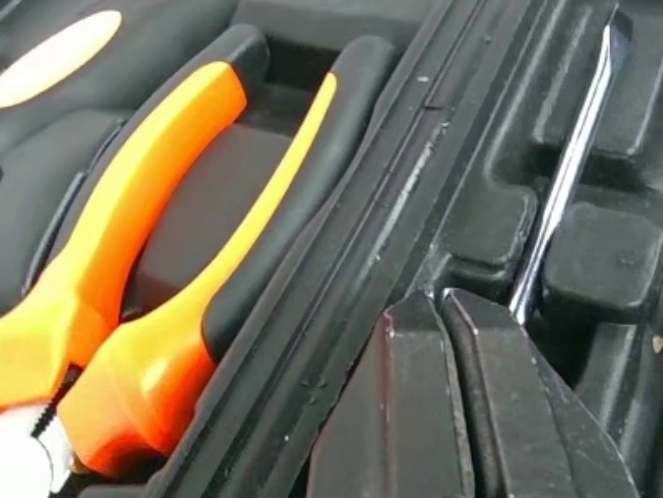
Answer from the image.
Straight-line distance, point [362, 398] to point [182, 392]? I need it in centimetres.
4.5 centimeters
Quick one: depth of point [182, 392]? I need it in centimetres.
10.6 centimeters
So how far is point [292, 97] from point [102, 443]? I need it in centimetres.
9.0 centimeters
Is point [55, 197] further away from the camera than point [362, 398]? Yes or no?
Yes
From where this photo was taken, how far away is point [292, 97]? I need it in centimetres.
15.9 centimeters
